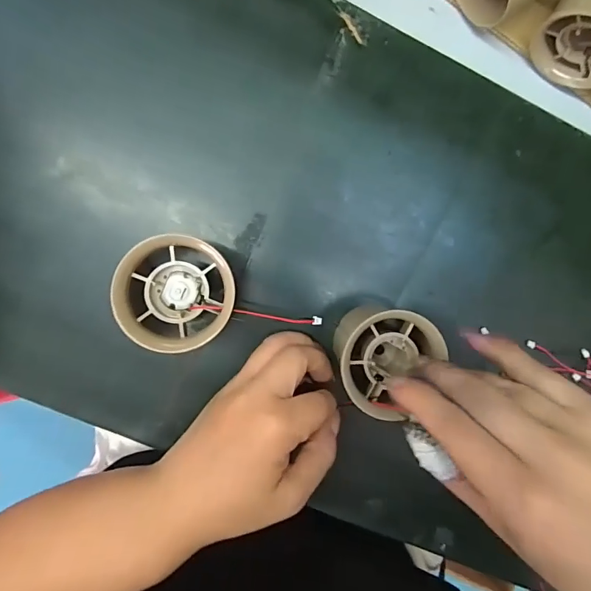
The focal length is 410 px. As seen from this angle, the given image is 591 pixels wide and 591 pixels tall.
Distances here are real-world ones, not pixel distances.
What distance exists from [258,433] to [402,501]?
0.13 meters

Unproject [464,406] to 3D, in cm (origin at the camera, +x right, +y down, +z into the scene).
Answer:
(6.9, 4.4, 16.4)

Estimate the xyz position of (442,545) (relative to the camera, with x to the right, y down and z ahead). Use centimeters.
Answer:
(9.7, 16.1, 27.8)

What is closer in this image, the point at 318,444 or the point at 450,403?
the point at 450,403

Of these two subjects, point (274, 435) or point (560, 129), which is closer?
point (274, 435)

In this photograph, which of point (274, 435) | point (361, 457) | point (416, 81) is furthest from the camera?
point (361, 457)

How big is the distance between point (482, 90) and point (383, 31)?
0.07 metres

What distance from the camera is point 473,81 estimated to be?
243mm

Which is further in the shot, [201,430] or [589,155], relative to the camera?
[589,155]

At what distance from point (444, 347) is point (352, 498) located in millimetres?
123

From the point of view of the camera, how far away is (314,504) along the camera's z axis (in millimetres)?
267

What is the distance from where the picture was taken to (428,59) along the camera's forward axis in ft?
0.80

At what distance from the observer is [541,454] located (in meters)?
0.15

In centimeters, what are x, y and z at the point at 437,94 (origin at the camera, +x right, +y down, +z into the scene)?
(9.4, -13.2, 24.7)

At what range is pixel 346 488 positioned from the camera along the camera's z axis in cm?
27.2

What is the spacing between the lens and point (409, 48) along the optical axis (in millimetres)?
242

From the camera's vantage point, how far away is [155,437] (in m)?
0.26

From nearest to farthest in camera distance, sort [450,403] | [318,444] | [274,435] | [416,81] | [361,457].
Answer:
[450,403]
[274,435]
[318,444]
[416,81]
[361,457]

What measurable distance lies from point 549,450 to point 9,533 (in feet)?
0.84

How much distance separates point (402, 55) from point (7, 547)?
1.139ft

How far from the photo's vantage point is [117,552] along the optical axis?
20.6cm

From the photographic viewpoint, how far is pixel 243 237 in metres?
0.25

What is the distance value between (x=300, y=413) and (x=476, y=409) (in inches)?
3.23
